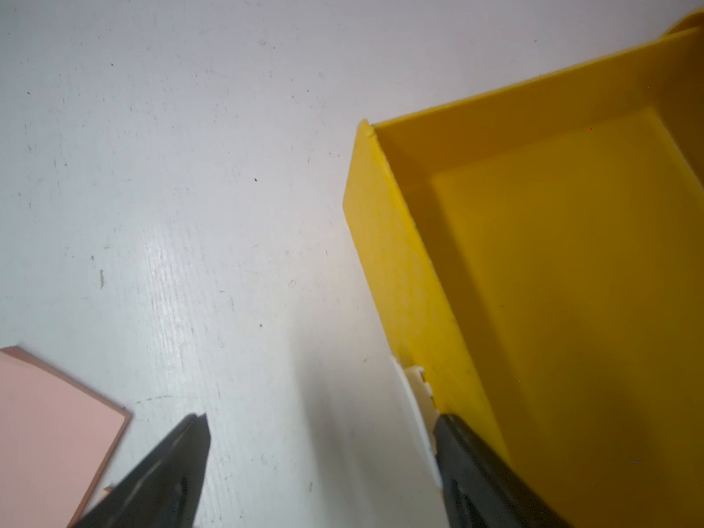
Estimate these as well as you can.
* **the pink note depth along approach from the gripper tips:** 0.026 metres
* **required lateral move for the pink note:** Left
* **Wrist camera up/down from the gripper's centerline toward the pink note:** Down
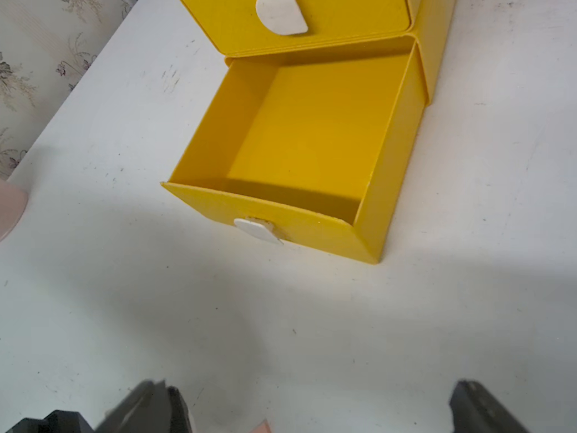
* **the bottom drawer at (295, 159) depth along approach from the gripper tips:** 0.266 metres
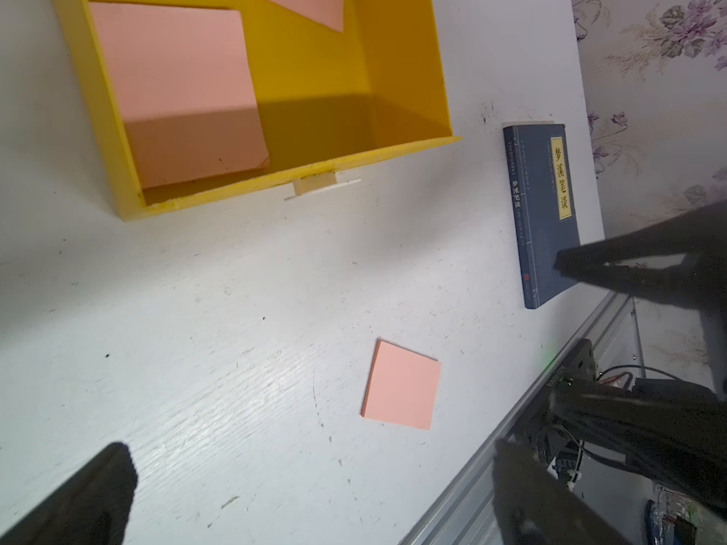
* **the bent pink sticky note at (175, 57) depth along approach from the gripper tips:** 0.145 metres
